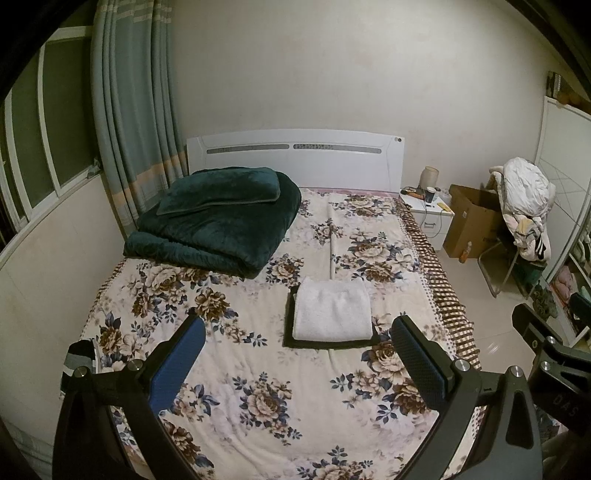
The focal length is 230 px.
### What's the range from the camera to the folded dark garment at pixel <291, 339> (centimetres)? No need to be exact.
It's roughly 71 centimetres from the lens.

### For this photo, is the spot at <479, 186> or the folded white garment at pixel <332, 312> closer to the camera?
The folded white garment at pixel <332, 312> is in front.

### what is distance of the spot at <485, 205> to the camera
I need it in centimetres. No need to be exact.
It's roughly 160 centimetres from the lens.

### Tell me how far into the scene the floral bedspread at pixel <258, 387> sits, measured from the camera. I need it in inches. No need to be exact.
Close to 23 inches.

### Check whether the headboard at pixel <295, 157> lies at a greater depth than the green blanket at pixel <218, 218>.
Yes.

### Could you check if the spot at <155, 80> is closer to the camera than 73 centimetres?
No.

